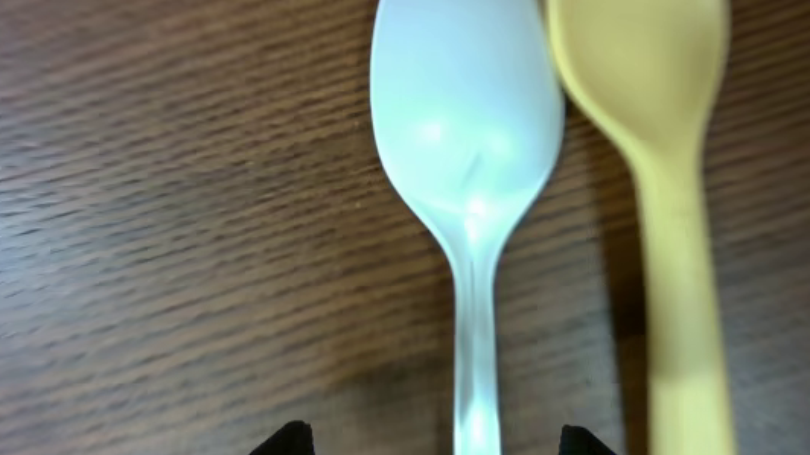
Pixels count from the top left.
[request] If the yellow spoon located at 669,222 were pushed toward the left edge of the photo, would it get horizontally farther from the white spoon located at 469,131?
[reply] no
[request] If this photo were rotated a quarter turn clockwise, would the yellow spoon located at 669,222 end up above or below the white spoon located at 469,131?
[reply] below
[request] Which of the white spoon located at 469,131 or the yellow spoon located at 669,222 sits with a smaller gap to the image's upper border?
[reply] the white spoon
